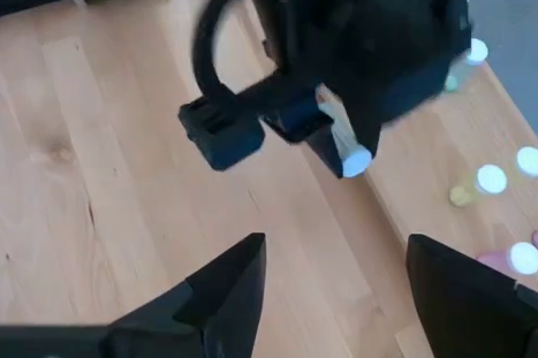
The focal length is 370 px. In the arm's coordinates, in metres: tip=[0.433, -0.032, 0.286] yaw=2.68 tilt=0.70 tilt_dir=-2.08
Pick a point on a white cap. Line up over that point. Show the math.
White cap: at (524, 256)
Spot straight below the gripper: (299, 297)
Offset right in the picture ≈ 0.182 m
Offset up in the picture ≈ 0.028 m
Picture right, in the arm's axes = (cos(yaw), sin(yaw)) = (cos(2.68), sin(2.68)) = (-0.895, 0.445)
Picture up, in the arm's axes = (-sin(yaw), cos(yaw)) = (-0.445, -0.895)
Move = offset right · picture right + offset up · picture up = 0.182 · (-0.895, 0.445) + 0.028 · (-0.445, -0.895) = (-0.175, 0.056) m
New position = tip + move = (0.433, -0.032) + (-0.175, 0.056) = (0.258, 0.024) m
Distance to move = √((-0.175)² + 0.056²) = 0.184 m
Lined up to begin with (within 0.02 m)? 0.184 ≥ 0.02, so no
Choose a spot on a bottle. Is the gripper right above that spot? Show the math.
Bottle: at (483, 184)
Spot straight below the gripper: (299, 297)
Offset right in the picture ≈ 0.155 m
Offset up in the picture ≈ 0.090 m
Picture right, in the arm's axes = (cos(yaw), sin(yaw)) = (cos(2.68), sin(2.68)) = (-0.895, 0.445)
Picture up, in the arm's axes = (-sin(yaw), cos(yaw)) = (-0.445, -0.895)
Move = offset right · picture right + offset up · picture up = 0.155 · (-0.895, 0.445) + 0.090 · (-0.445, -0.895) = (-0.179, -0.012) m
New position = tip + move = (0.433, -0.032) + (-0.179, -0.012) = (0.254, -0.044) m
Distance to move = √((-0.179)² + (-0.012)²) = 0.179 m
Lined up (within 0.02 m)? 0.179 ≥ 0.02, so no
